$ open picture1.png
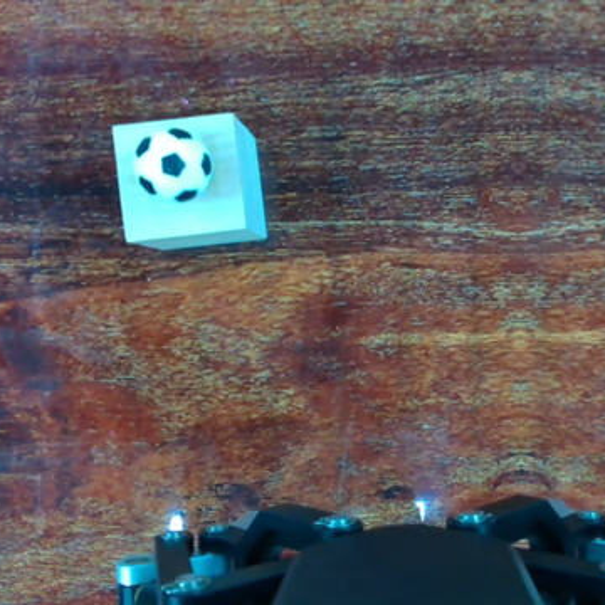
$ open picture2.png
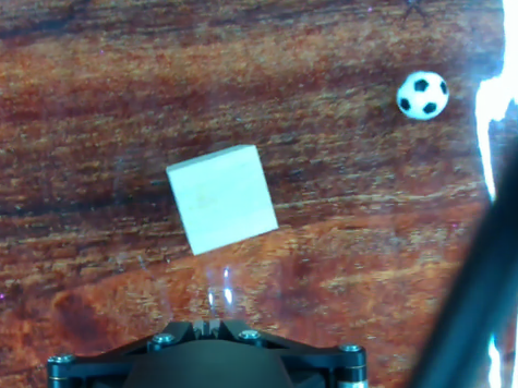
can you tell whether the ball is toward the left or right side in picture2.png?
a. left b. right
b
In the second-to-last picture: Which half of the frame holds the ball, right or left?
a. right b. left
b
